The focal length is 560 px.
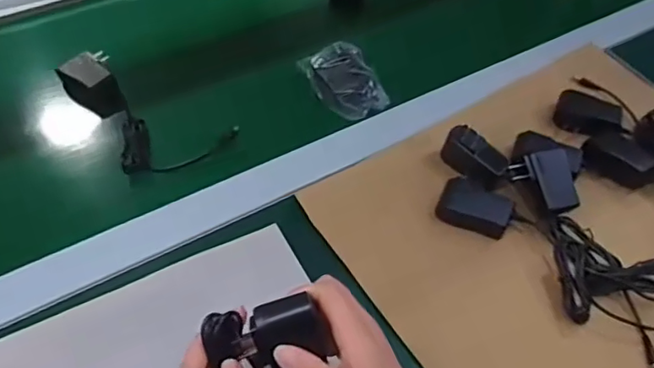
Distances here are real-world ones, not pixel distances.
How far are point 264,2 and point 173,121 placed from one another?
0.23m

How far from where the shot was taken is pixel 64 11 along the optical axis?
786 millimetres

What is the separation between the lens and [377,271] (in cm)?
55.1

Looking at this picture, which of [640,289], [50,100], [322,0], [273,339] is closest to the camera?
[273,339]

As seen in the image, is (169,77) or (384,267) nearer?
(384,267)

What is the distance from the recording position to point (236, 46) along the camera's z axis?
81.3 cm

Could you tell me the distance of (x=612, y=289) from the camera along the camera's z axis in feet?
1.78

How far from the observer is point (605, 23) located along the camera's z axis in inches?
50.79

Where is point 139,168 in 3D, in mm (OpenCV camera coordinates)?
(-211, -18, 633)

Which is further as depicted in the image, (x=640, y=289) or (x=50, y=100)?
(x=50, y=100)

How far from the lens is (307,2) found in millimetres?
905

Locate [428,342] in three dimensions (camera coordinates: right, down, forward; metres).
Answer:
(0.093, 0.145, 0.516)

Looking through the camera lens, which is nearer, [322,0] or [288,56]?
[288,56]

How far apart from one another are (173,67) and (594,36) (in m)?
1.02

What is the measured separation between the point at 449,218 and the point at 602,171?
7.86 inches

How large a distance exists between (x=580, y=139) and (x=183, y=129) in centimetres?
53.1

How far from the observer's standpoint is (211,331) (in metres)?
0.39

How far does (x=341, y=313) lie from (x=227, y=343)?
0.271 ft

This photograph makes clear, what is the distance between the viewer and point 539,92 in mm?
703

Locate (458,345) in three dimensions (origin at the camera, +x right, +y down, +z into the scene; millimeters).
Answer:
(119, 147, 512)

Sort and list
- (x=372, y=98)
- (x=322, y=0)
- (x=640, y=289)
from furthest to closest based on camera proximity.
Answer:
(x=322, y=0)
(x=372, y=98)
(x=640, y=289)

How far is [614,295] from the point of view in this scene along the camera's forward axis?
54.3cm

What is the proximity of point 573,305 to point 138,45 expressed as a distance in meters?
0.65
